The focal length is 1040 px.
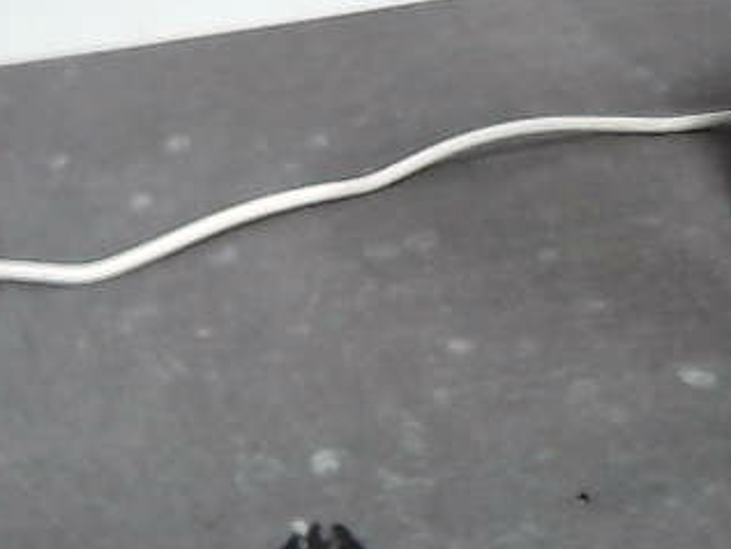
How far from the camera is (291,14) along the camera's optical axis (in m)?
0.754

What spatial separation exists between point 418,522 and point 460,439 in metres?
0.039

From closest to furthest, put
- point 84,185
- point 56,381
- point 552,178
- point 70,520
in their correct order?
point 70,520
point 56,381
point 552,178
point 84,185

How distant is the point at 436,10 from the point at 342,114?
187 millimetres

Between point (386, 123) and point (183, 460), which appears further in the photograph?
point (386, 123)

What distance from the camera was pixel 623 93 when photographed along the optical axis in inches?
22.36

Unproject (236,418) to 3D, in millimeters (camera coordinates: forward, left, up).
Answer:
(349, 44, -49)

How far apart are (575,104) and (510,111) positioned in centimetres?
3.4

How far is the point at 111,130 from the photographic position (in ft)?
1.954

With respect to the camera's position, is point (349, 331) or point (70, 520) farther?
point (349, 331)

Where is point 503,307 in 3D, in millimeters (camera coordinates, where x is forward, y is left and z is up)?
(393, -52, -13)

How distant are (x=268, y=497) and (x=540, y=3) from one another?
0.498 meters

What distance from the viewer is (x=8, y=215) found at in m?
0.508

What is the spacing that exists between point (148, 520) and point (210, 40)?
0.482 metres

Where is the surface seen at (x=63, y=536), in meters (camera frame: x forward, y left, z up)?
(0.306, 0.090, -0.078)

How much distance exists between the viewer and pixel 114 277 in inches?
17.42

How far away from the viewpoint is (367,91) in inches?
24.01

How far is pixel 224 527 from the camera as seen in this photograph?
0.994 feet

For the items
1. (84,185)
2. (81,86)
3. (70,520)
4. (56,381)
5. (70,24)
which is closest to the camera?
(70,520)

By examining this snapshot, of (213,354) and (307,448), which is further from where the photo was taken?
(213,354)

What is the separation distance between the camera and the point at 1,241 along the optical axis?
0.485 m

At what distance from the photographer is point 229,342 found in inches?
15.34

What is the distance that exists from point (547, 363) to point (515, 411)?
29 mm
